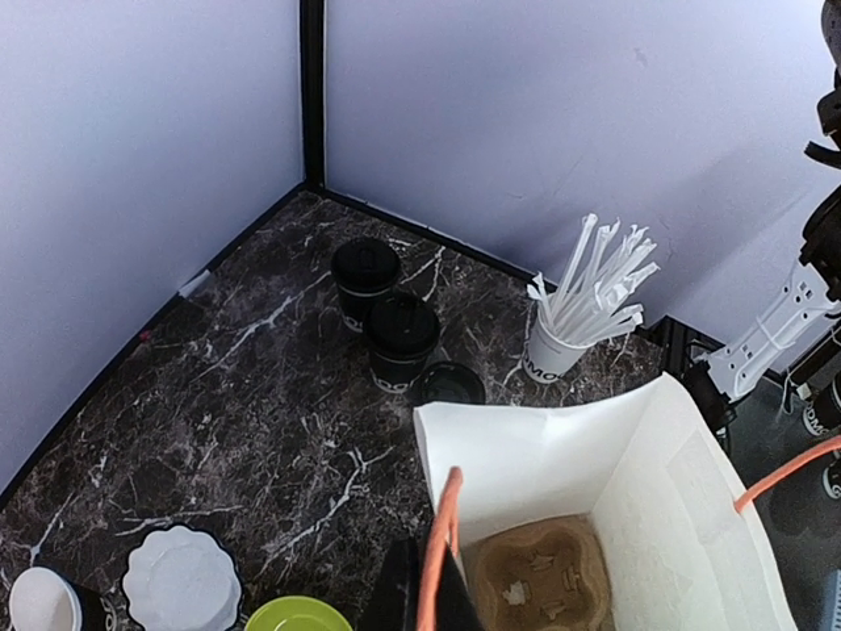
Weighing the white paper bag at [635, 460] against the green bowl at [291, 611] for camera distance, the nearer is the white paper bag.
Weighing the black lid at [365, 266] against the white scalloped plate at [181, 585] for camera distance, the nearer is the white scalloped plate.
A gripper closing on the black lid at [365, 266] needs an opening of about 8.5 centimetres.
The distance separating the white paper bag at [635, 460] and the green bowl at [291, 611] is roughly 37.0 centimetres.
